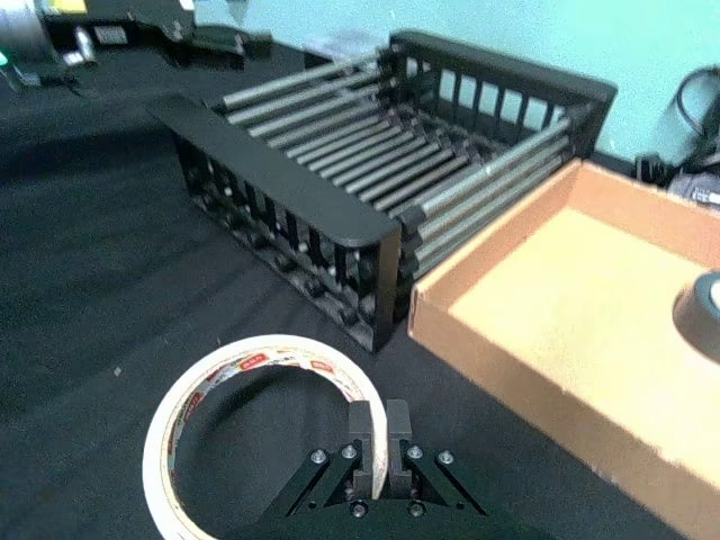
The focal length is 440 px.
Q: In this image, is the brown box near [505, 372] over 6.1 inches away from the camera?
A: yes
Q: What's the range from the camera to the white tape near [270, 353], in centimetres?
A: Maybe 20.0 centimetres.
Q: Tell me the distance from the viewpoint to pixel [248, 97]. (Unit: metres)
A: 0.339 metres.
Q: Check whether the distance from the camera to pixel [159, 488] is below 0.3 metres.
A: yes
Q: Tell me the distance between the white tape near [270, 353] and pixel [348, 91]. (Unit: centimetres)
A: I get 32.0 centimetres.
